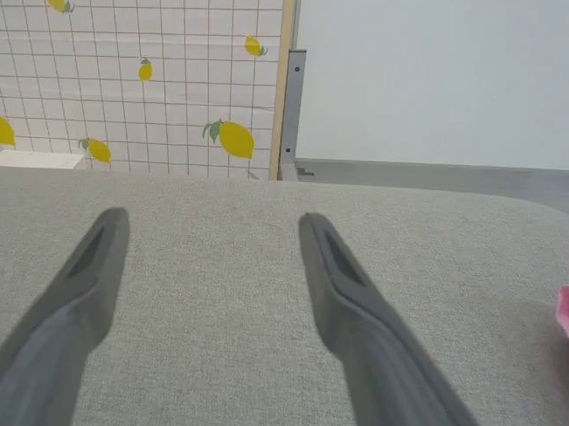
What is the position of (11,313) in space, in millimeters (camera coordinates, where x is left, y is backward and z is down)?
(186, -270, 71)

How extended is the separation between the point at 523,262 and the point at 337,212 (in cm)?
15.6

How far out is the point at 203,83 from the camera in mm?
889

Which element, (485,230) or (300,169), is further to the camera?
(300,169)

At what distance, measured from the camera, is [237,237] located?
0.378m

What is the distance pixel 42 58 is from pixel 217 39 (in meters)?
0.388

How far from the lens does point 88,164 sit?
3.200 feet

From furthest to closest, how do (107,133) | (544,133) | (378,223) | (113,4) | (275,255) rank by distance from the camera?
1. (544,133)
2. (107,133)
3. (113,4)
4. (378,223)
5. (275,255)

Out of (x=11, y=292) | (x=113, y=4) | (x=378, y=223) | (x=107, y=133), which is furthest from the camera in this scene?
(x=107, y=133)

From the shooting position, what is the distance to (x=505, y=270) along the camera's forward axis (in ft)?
1.283

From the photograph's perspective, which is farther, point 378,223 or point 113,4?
point 113,4

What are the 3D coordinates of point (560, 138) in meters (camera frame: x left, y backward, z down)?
(-0.685, -1.205, -0.192)

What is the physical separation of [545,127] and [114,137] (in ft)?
3.497

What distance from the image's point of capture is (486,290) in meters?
0.364

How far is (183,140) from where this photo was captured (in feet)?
3.145

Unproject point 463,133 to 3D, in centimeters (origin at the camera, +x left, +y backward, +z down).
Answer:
(-44.7, -118.1, -20.6)

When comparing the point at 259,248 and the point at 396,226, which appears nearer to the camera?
the point at 259,248

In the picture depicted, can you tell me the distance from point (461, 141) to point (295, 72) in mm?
477

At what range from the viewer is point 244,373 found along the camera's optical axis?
10.37 inches

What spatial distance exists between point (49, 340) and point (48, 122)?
1.019m

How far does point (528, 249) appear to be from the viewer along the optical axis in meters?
0.427

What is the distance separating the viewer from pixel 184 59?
859 millimetres

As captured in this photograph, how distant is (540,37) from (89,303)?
1233 mm
